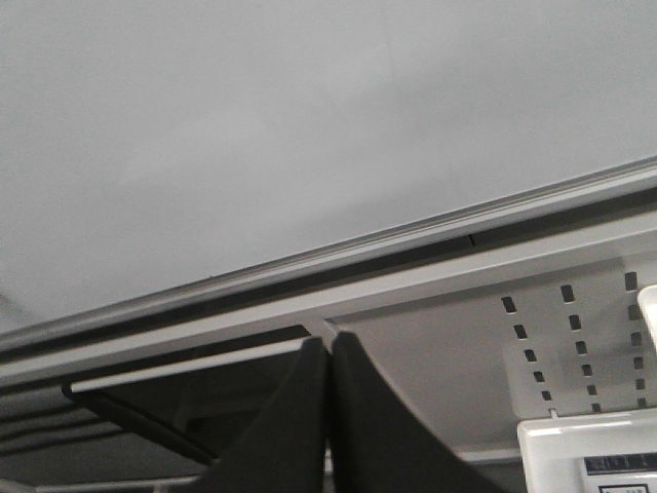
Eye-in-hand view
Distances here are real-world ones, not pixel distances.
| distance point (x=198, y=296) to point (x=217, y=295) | 0.014 m |
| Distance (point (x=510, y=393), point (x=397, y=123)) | 0.340 m |
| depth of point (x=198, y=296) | 0.365 m |
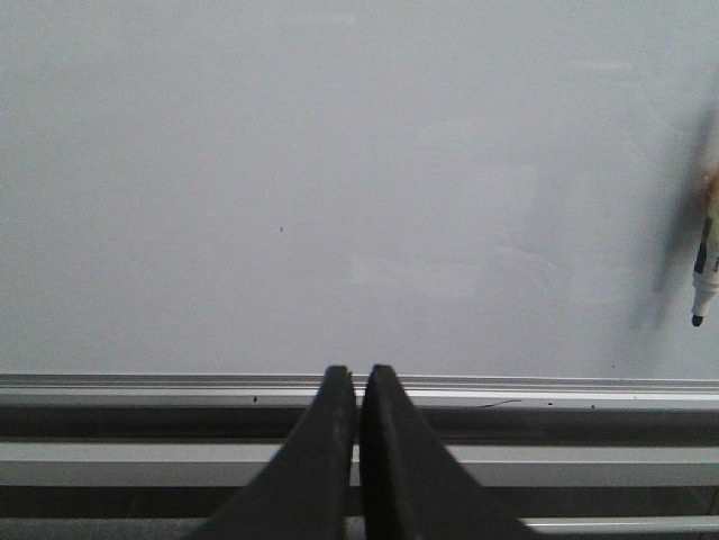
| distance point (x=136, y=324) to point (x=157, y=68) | 0.127 m |
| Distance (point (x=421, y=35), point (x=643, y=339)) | 0.199 m |
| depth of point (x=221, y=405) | 0.302 m |
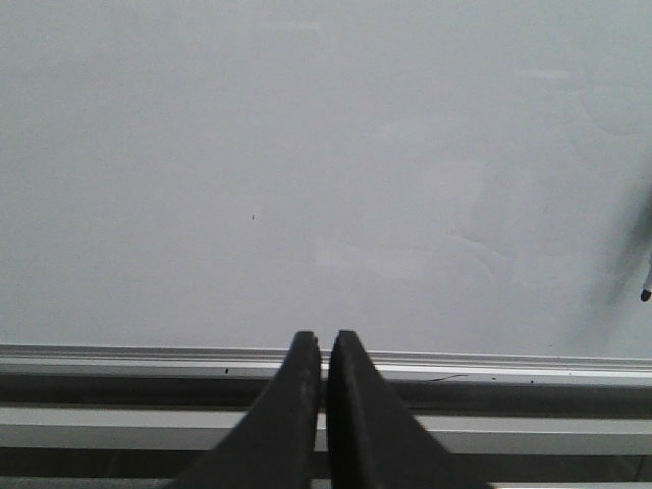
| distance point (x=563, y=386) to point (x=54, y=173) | 0.320 m |
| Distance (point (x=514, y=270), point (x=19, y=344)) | 0.288 m |
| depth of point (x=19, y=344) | 0.292 m |
